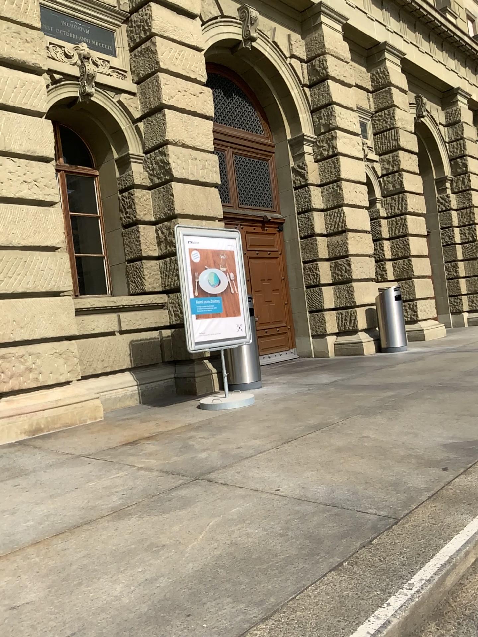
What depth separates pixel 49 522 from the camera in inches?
111

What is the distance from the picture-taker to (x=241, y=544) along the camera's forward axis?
90.7 inches

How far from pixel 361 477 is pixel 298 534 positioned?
2.65ft

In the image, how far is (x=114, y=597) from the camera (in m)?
1.99

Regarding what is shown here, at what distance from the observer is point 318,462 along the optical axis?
336 cm

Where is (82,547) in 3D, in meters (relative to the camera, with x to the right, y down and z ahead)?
(-0.72, 1.09, 2.46)

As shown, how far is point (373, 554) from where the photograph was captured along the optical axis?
2090 mm

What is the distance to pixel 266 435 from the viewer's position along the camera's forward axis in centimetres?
417

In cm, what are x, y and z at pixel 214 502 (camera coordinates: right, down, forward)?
(-13, 102, 284)

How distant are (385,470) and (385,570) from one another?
1.17 metres

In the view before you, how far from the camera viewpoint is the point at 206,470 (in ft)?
11.2

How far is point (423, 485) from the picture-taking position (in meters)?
2.79

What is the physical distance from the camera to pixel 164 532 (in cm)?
252

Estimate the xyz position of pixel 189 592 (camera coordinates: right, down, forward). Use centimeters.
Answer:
(-18, 104, 197)
